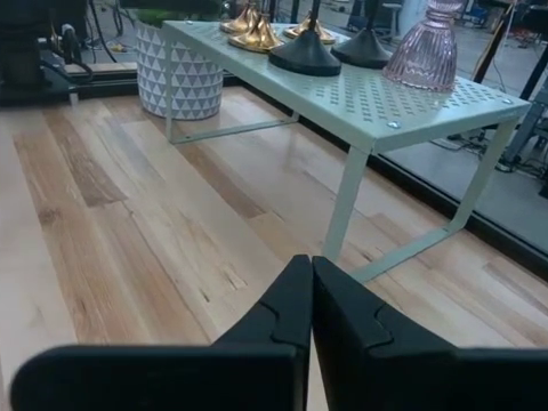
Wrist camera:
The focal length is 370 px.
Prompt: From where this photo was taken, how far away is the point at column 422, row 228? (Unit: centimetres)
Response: 42.1 centimetres

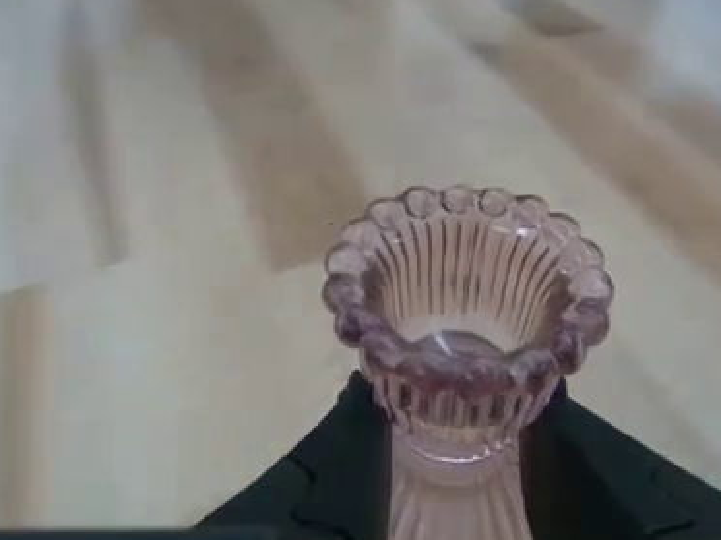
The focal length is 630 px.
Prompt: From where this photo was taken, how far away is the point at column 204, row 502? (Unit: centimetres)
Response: 15.2 centimetres

